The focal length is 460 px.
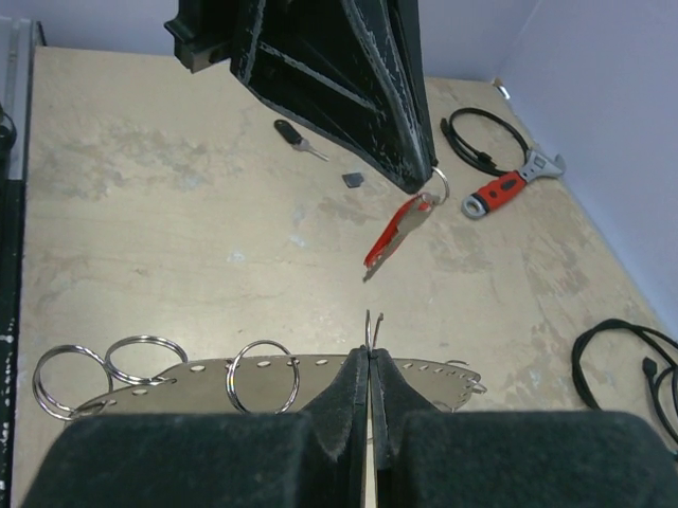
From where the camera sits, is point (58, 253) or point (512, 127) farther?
point (512, 127)

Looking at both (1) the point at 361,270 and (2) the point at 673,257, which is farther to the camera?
(2) the point at 673,257

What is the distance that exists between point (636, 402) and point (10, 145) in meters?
0.721

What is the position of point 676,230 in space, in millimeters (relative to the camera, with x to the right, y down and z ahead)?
(455, -32, 581)

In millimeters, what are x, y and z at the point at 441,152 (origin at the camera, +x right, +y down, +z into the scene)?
(152, -149, 671)

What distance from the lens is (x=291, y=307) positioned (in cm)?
46.0

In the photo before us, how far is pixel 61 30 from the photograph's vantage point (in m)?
0.616

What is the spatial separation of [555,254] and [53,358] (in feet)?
1.888

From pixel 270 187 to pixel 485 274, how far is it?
27.9 centimetres

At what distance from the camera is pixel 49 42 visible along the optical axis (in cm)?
62.6

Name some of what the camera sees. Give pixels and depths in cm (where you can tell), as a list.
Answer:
- small dark scrap (354, 180): 58.9 cm
- red key (400, 234)
- dark key (291, 133)

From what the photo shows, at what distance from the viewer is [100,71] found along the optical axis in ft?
1.942

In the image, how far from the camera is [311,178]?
574 millimetres

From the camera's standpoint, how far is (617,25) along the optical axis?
63.8cm

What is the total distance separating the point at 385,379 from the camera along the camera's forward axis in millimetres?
105

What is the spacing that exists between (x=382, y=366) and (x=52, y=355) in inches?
14.24

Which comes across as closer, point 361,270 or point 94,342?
point 94,342

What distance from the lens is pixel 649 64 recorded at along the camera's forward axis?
0.599 metres
